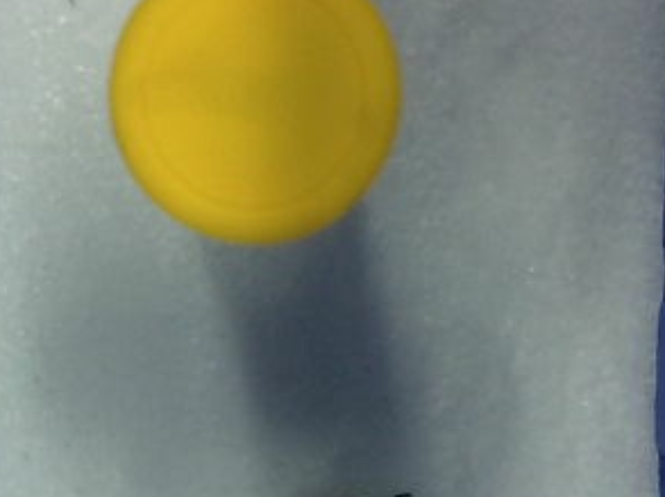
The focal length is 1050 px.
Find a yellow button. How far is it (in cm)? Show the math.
Location: (257, 78)
Edge pixels: (112, 93), (398, 93)
Size in pixels = 398 - 112 = 286 px
Real size ≈ 3.7 cm
Distance from the camera = focal length * real size / size in pixels = 1050 * 3.7 / 286 = 13.6 cm
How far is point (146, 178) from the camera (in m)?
0.140
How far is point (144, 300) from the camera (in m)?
0.218
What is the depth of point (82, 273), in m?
0.217
